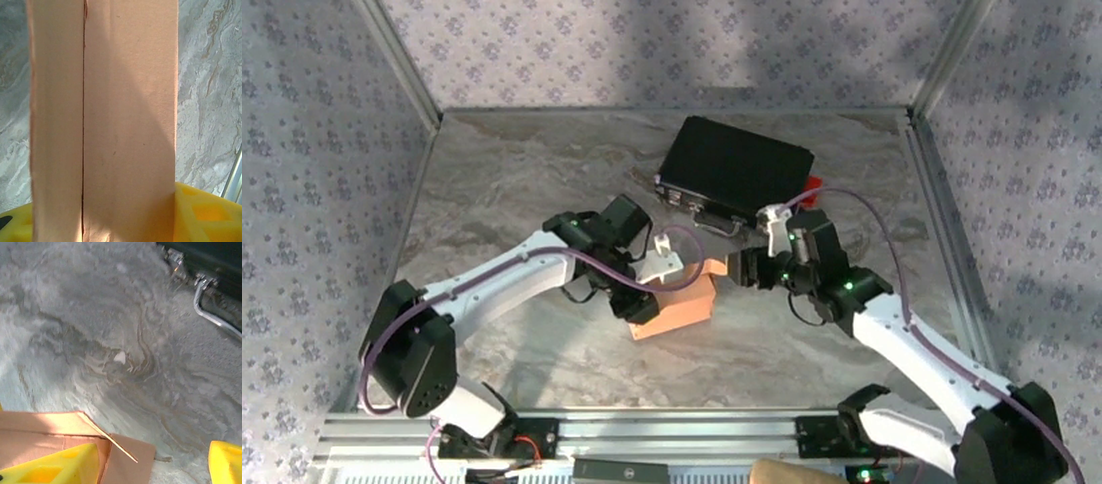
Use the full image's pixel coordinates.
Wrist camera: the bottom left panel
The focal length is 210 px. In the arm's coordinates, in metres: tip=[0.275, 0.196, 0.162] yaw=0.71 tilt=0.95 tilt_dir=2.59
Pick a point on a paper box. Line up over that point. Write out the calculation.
Paper box: at (26, 440)
Spot straight below the gripper: (210, 462)
Error right in the image ≈ -0.115 m
Error up in the image ≈ 0.015 m
Image right, in the arm's axes = (cos(yaw), sin(yaw)) = (cos(0.71), sin(0.71)) = (0.758, 0.652)
Image up, in the arm's axes = (-sin(yaw), cos(yaw)) = (-0.652, 0.758)
Move = error right · image right + error up · image up = -0.115 · (0.758, 0.652) + 0.015 · (-0.652, 0.758) = (-0.097, -0.064) m
Goal = tip + move = (0.275, 0.196) + (-0.097, -0.064) = (0.178, 0.132) m
Length of the move = √((-0.097)² + (-0.064)²) = 0.116 m
Lined up before the move (within 0.02 m)? 0.116 ≥ 0.02, so no
